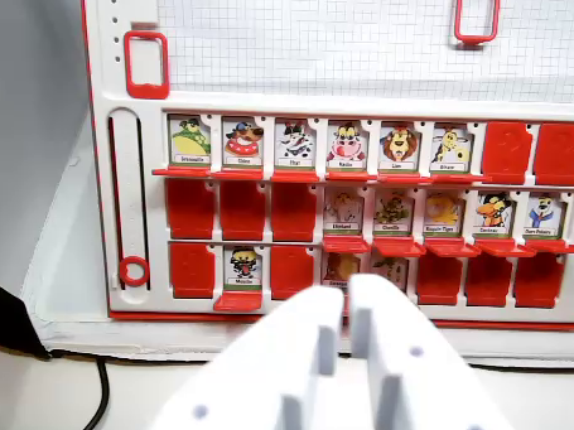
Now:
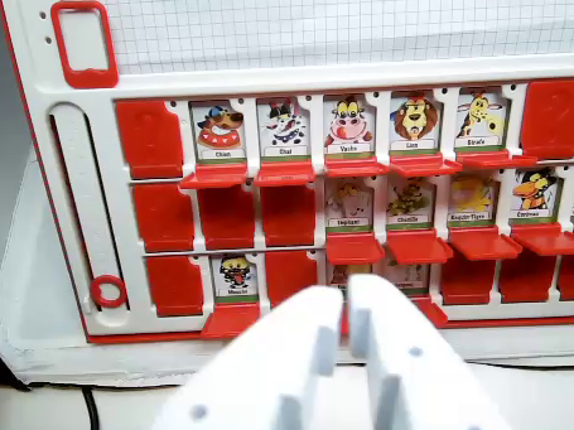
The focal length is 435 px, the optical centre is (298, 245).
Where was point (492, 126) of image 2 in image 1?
[460, 155]
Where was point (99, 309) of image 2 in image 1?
[123, 287]
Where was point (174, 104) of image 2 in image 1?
[210, 116]
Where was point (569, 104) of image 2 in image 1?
[519, 141]
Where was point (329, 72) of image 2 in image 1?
[334, 101]
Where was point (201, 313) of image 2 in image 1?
[211, 296]
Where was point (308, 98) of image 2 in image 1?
[316, 121]
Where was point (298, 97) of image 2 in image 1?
[308, 119]
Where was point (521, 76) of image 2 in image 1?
[482, 116]
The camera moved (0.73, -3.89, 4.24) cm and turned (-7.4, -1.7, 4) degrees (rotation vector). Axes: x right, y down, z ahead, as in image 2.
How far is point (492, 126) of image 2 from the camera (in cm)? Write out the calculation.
Same point in image 1: (460, 155)
Lens distortion: small
Corrected for the turn = (460, 155) rotated by (7.4, 1.7, -4) degrees = (472, 81)
Shift in y = 81 - 126 = -45 px
Pixels from centre = 81 - 245 = -164 px
Depth = (focal length × move down - pixels from centre × move ahead) / shift = (435 × (-3.89) - (-164) × 4.24) / (-45) = (-1692.15 - (-695.36)) / (-45) = -996.79 / (-45) = 22.2 cm
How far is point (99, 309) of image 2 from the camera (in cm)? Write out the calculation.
Same point in image 1: (123, 287)
Lens distortion: small
Corrected for the turn = (123, 287) rotated by (7.4, 1.7, -4) degrees = (140, 242)
Shift in y = 242 - 309 = -67 px
Pixels from centre = 242 - 245 = -3 px
Depth = (focal length × move down - pixels from centre × move ahead) / shift = (435 × (-3.89) - (-3) × 4.24) / (-67) = (-1692.15 - (-12.72)) / (-67) = -1679.43 / (-67) = 25.1 cm
